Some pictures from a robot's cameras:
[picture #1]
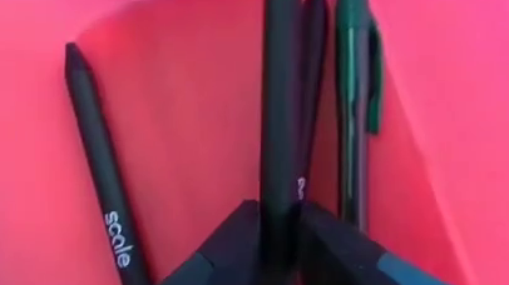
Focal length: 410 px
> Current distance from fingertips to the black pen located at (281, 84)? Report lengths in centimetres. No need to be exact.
3 cm
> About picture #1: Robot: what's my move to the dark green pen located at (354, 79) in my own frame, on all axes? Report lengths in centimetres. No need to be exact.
Right 2 cm; up 3 cm; forward 3 cm
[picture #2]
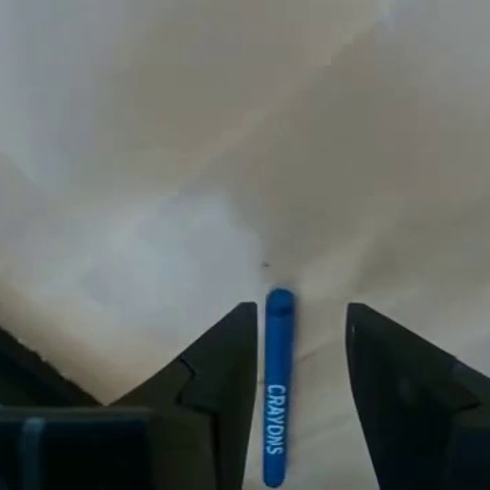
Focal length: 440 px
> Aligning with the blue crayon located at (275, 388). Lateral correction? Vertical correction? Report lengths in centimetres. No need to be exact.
Left 1 cm; down 3 cm
